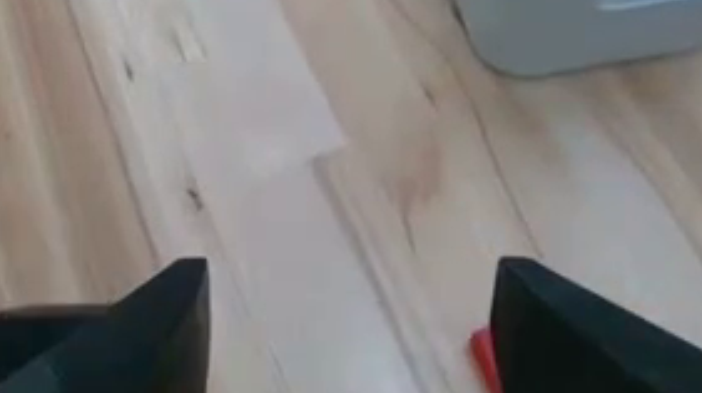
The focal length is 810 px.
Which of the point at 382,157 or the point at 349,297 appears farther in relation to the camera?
the point at 382,157

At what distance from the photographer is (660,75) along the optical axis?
0.390 m

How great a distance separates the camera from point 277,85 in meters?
0.375

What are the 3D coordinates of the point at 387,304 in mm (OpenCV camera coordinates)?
(14, 43, 330)

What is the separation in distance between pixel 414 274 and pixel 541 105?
10.4cm

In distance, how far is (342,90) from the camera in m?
0.376

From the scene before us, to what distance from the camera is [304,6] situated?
398 millimetres

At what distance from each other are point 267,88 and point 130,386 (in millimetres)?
314

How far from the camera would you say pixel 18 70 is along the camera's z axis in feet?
1.220

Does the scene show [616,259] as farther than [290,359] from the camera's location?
Yes

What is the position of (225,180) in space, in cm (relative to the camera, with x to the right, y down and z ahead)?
(-5.6, -0.7, 35.2)

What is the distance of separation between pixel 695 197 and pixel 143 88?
0.821 feet

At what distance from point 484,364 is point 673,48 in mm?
176

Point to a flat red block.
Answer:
[484,356]

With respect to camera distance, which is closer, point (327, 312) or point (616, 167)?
point (327, 312)

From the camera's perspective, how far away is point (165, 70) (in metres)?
0.376

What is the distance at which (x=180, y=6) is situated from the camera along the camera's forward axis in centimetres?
39.4

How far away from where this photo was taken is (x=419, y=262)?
1.114 ft
